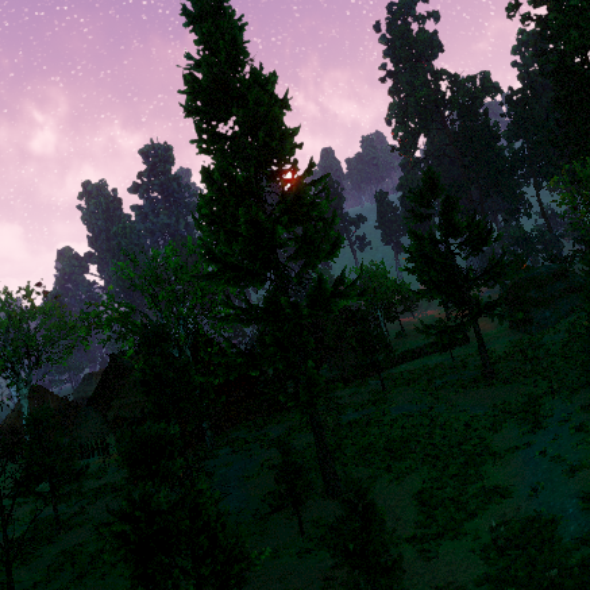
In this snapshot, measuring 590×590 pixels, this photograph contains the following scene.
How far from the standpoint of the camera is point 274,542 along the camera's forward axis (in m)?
18.2

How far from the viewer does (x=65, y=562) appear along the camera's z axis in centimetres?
1965

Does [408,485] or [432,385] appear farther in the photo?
[432,385]

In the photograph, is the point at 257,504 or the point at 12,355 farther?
the point at 12,355

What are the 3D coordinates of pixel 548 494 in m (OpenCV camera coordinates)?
(8.61, 6.66, 14.70)

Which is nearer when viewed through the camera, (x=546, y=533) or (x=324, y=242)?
(x=546, y=533)

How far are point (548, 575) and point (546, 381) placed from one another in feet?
51.8

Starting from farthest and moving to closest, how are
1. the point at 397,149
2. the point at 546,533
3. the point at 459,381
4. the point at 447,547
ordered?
the point at 397,149 > the point at 459,381 > the point at 447,547 > the point at 546,533

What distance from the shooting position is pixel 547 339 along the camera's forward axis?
97.5ft

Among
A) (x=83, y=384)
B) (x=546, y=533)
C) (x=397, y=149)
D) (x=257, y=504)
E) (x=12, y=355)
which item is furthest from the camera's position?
(x=83, y=384)

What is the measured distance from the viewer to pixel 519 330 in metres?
37.2

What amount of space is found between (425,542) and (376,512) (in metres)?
4.56

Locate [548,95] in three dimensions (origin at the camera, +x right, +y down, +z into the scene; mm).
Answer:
(45884, -36078, 71214)

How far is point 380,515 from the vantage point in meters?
12.1

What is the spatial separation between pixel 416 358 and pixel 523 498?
84.1 feet

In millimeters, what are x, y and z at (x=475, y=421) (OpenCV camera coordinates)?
(9816, 6714, 23346)

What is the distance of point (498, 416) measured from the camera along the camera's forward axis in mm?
23061

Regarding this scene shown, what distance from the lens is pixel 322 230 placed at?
2210cm

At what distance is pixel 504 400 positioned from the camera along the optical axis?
24.5m

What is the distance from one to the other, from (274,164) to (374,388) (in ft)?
67.2

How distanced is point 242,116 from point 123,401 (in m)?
25.6

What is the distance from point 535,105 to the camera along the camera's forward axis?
203 ft

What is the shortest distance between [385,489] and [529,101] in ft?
206
